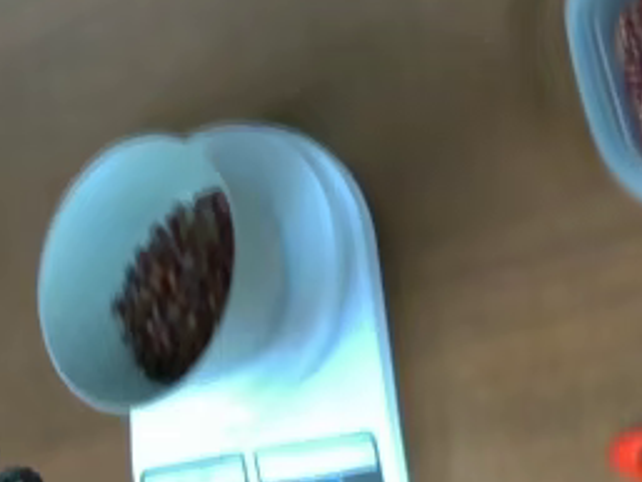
Q1. depth check: pixel (161, 58) beyond pixel (385, 285)?
A: Yes
B: No
A1. A

Q2. Compute the depth of pixel (308, 63) in camera coordinates.
A: 445 millimeters
B: 4646 millimeters
C: 973 millimeters
D: 2126 millimeters
A2. A

Q3. Please tell me the depth of pixel (26, 111) as seen from the camera.
A: 1138 millimeters
B: 585 millimeters
A3. B

Q4. What's the distance to pixel (86, 433) from the camera position?
A: 252 millimeters
B: 494 millimeters
C: 129 millimeters
A4. B

Q5. Depth of pixel (578, 293) from the viewer?
A: 334 millimeters
B: 637 millimeters
C: 175 millimeters
D: 92 millimeters
A5. A

